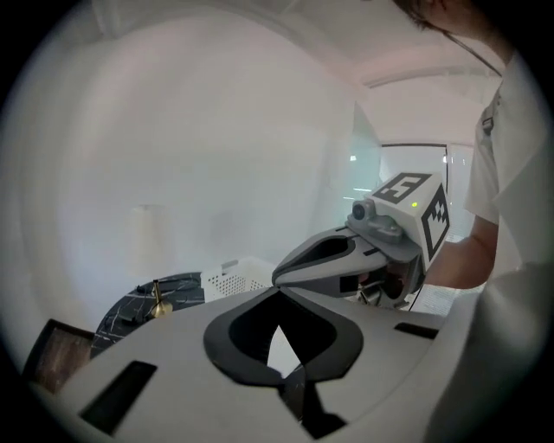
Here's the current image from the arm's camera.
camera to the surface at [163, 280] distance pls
I'd estimate 47.8cm.

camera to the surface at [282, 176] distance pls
I'd estimate 79.7cm.

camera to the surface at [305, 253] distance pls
I'd estimate 14.1cm.

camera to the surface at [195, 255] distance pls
I'd estimate 62.0cm.

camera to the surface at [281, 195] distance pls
I'd estimate 82.5cm.

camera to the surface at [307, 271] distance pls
I'd estimate 10.8cm.

